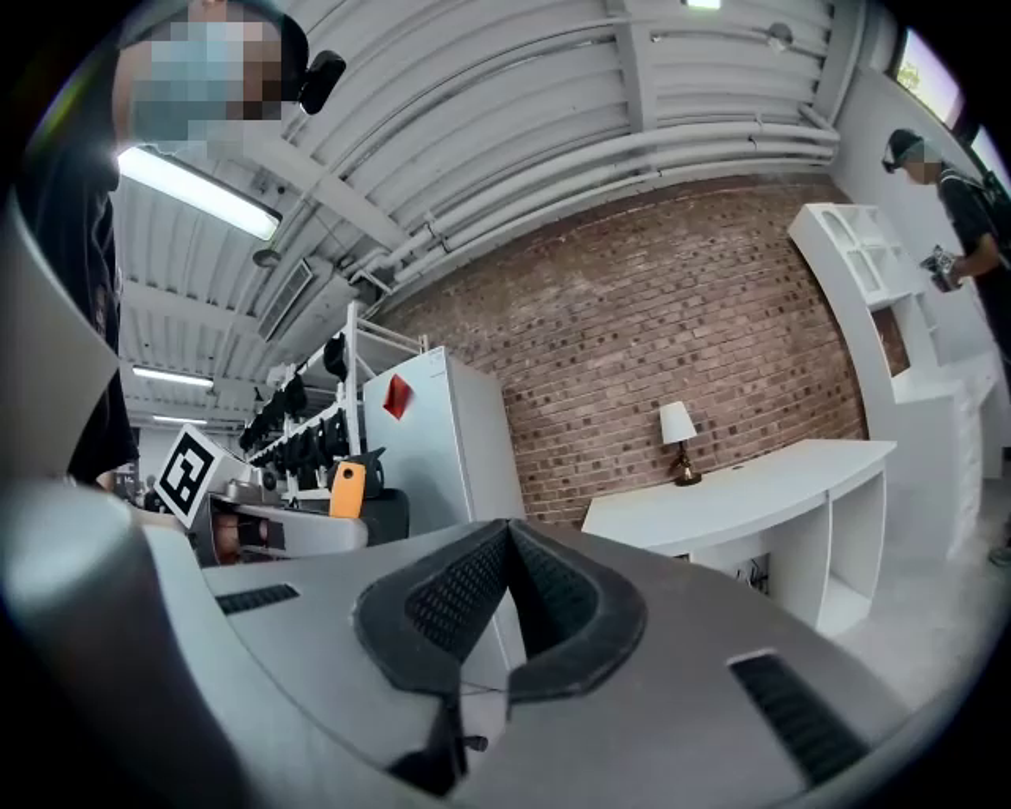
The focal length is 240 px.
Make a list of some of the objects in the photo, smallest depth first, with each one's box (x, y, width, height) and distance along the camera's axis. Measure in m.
1. white refrigerator: [363, 348, 161, 188], 0.842 m
2. table lamp: [659, 401, 42, 86], 0.962 m
3. white shelf unit: [246, 302, 182, 199], 1.355 m

